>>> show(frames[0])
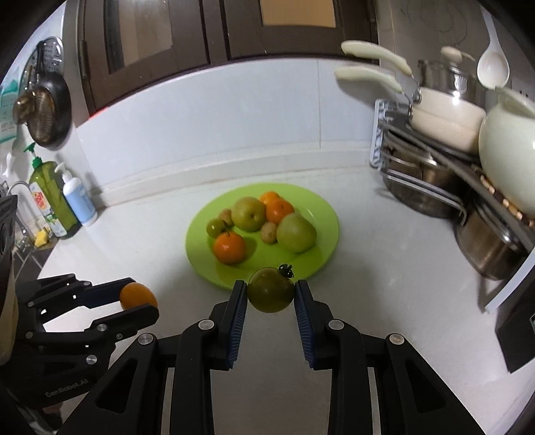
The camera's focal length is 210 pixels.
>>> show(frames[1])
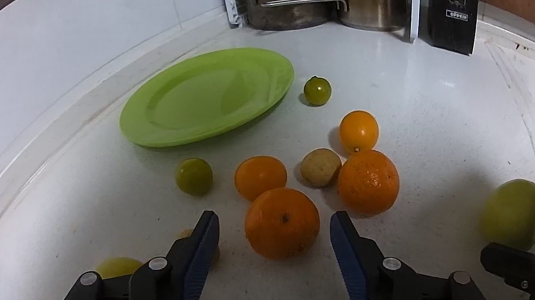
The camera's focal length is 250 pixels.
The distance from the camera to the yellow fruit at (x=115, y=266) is 105mm.
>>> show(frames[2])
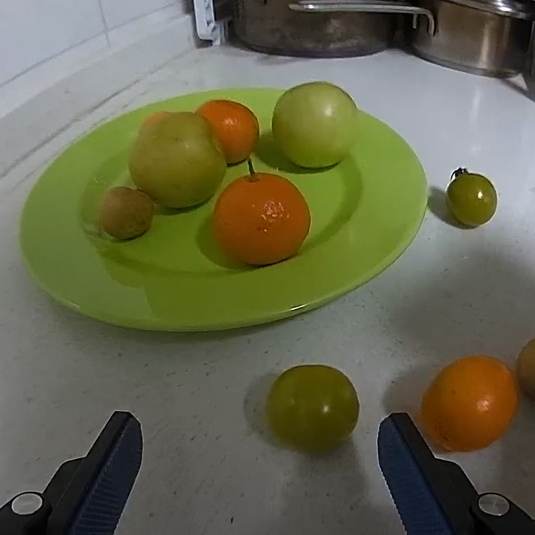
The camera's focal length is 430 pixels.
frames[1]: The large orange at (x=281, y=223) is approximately 41mm in width.
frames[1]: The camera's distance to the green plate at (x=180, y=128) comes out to 250mm.
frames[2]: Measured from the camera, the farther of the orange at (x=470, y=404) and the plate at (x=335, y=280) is the plate.
